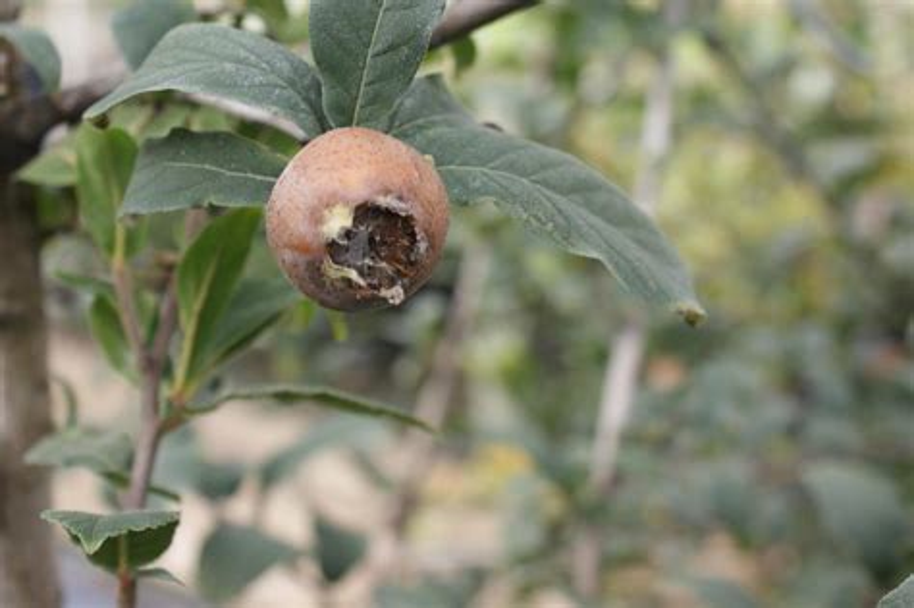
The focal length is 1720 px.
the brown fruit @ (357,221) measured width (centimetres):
3.8
